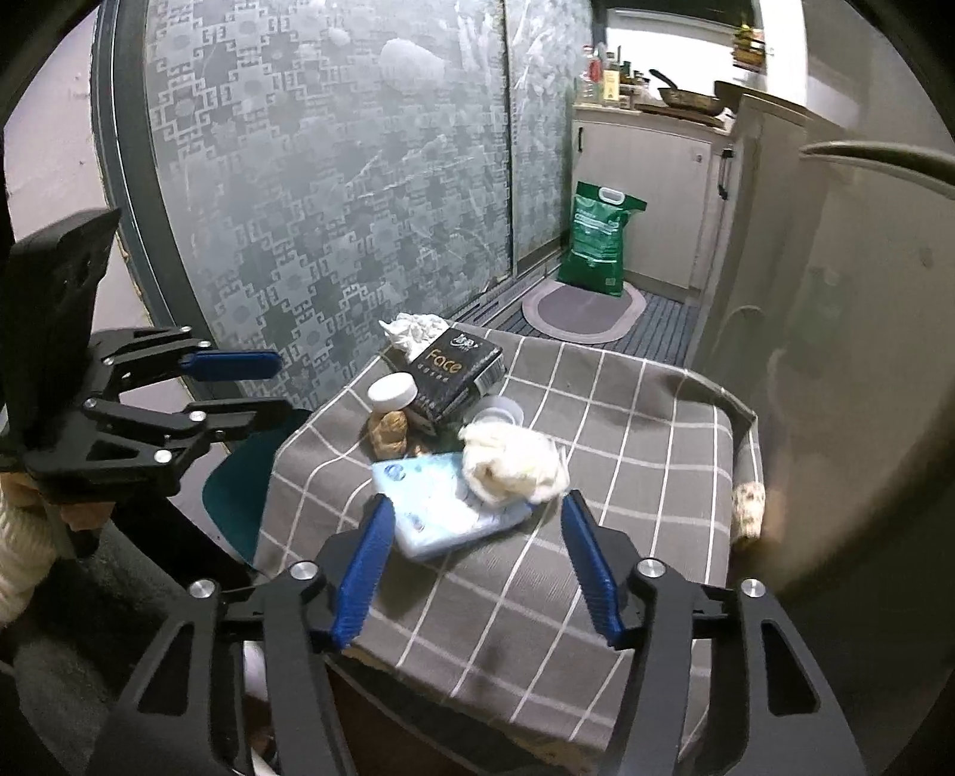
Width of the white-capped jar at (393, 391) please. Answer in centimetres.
2.9 centimetres
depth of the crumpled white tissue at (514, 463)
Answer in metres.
0.175 metres
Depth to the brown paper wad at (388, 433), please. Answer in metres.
0.217 metres
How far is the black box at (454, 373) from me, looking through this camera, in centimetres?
23.8 centimetres
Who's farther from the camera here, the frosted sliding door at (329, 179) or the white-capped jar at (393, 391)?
The frosted sliding door
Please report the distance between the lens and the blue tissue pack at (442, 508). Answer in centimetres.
17.1 centimetres
